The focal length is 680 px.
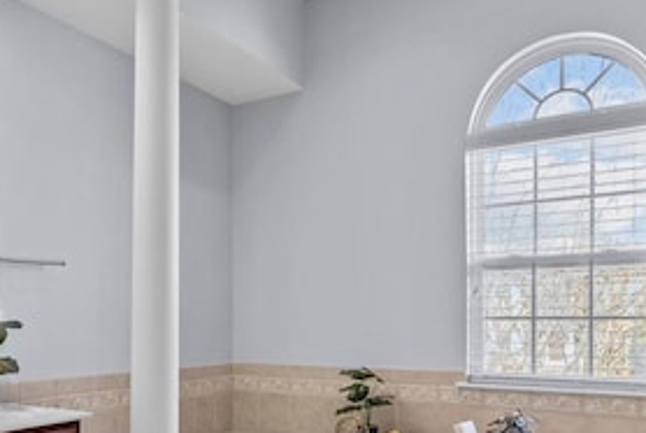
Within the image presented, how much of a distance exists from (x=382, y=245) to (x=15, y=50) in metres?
2.18

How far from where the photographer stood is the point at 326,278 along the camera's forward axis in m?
4.13

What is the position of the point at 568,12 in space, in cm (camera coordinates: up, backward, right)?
(94, -379, 113)

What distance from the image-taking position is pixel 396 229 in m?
3.99

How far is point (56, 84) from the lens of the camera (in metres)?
3.22

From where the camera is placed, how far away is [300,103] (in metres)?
4.36

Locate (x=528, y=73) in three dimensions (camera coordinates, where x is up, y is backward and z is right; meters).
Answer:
(0.69, -3.89, 0.99)

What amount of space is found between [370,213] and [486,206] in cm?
62

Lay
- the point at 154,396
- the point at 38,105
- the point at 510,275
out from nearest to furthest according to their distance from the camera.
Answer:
1. the point at 154,396
2. the point at 38,105
3. the point at 510,275

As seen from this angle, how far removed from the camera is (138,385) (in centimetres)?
247

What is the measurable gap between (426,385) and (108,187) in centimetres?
200

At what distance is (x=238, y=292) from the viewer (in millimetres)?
4410

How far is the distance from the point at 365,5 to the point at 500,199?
53.7 inches

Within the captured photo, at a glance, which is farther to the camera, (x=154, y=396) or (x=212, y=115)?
(x=212, y=115)

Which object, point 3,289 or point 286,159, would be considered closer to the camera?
point 3,289

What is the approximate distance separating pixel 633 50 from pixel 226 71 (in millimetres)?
1970

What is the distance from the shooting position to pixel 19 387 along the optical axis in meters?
2.79

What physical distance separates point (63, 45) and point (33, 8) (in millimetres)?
221

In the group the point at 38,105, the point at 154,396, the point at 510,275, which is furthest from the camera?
the point at 510,275

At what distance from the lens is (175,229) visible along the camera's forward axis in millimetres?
2577

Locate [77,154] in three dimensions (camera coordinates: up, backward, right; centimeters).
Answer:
(31, -330, -122)

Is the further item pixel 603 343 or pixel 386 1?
pixel 386 1

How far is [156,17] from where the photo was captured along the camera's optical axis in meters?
2.63
